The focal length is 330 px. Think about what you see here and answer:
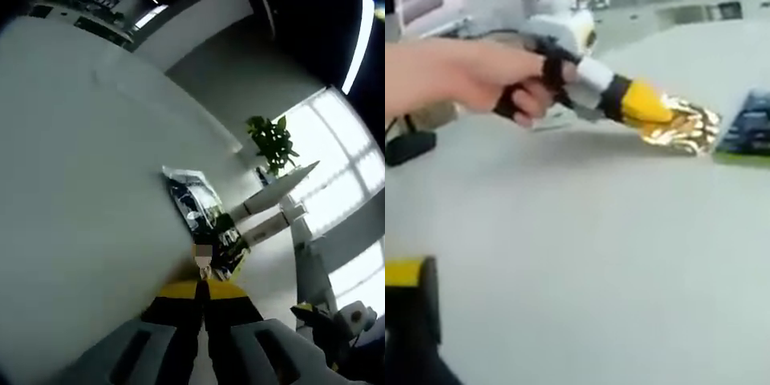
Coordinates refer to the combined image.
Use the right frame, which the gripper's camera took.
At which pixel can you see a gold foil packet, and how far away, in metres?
(687, 124), 0.278 metres

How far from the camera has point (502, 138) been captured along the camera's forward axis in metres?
0.43

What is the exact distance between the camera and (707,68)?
1.566 ft

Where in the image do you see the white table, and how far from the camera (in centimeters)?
[631, 218], 22.4 centimeters

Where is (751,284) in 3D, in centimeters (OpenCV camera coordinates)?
(8.5, 5.1, 14.7)

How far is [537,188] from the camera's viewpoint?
294 millimetres

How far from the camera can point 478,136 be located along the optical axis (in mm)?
469

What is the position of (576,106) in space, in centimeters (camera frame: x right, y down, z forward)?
(-0.1, -8.5, 32.1)

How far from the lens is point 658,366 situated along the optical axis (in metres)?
0.13

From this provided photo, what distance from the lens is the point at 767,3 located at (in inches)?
67.10

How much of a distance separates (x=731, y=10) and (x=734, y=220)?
2.50 m

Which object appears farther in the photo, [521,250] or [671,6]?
[671,6]

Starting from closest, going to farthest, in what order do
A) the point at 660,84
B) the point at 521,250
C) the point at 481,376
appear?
1. the point at 481,376
2. the point at 521,250
3. the point at 660,84

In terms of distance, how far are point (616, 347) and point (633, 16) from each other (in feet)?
9.30

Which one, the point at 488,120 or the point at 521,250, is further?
the point at 488,120

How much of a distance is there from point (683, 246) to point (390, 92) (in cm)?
26.9

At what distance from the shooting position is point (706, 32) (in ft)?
2.57

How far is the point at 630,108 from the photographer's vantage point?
0.28m

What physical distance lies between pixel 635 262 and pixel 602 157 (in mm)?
147
